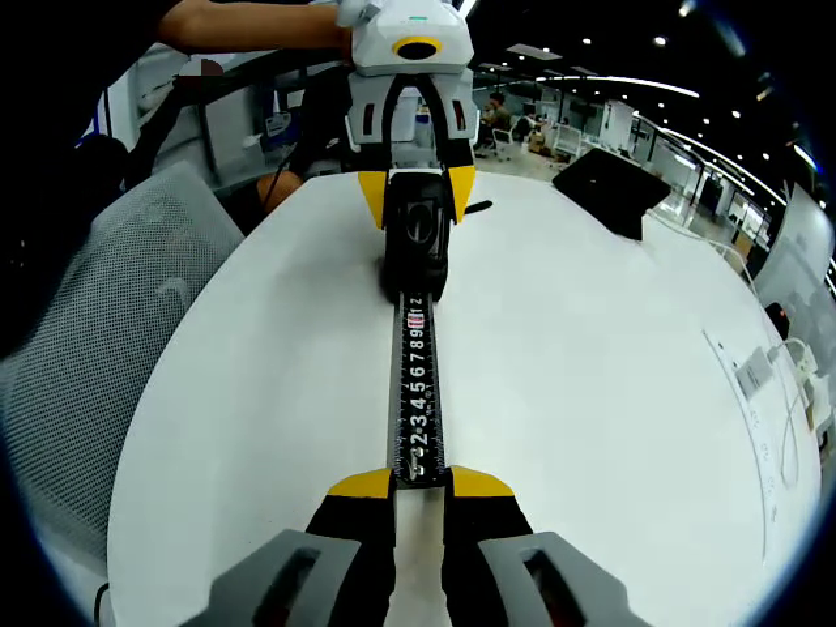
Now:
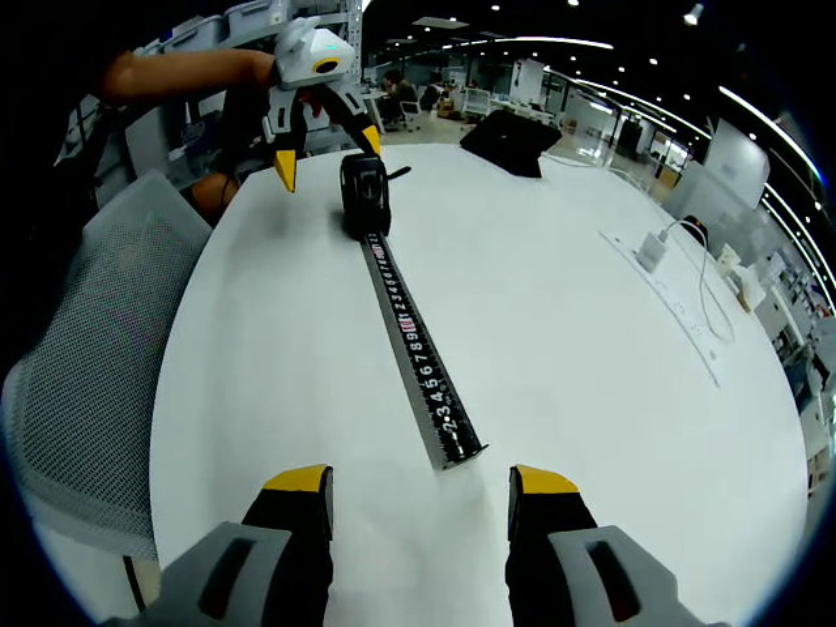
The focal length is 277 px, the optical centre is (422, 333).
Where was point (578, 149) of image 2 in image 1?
[660, 204]
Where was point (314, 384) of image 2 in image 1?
[274, 511]
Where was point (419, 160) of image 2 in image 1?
[507, 194]
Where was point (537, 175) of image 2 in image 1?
[637, 237]
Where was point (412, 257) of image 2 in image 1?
[464, 345]
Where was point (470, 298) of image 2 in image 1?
[531, 436]
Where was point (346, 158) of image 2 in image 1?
[396, 180]
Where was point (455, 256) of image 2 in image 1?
[526, 354]
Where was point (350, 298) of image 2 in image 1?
[356, 396]
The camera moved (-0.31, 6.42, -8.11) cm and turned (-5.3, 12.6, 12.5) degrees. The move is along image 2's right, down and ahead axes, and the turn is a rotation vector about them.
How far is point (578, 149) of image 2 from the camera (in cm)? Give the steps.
In image 1: (660, 204)
Lens distortion: too large to triangulate
Depth by eye ~ 335.2 cm
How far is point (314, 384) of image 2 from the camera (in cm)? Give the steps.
In image 1: (274, 511)
Lens distortion: too large to triangulate
Depth by eye ~ 17.9 cm
